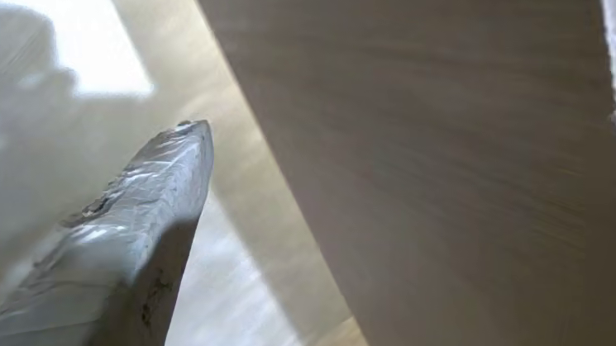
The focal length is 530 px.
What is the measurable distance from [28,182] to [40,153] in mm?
24

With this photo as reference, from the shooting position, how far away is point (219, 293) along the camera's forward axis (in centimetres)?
48.3

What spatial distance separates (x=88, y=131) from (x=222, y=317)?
0.20 meters

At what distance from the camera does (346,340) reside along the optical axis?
552mm

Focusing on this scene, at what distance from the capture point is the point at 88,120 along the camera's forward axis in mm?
403

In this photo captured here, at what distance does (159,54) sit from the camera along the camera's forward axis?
15.68 inches

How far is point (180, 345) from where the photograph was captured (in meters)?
0.49

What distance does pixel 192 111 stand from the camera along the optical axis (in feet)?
1.38

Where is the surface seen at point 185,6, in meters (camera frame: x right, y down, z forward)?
(-0.086, -0.119, 0.391)

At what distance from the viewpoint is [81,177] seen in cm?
41.6

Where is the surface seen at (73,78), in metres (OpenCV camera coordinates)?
(-0.162, -0.066, 0.390)

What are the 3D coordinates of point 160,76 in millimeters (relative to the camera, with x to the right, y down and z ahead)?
(-106, -71, 404)

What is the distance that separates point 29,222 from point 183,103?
14.3 cm

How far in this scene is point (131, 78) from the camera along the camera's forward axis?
399 millimetres

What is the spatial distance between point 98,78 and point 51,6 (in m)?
0.05

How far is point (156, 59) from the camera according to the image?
0.40 m
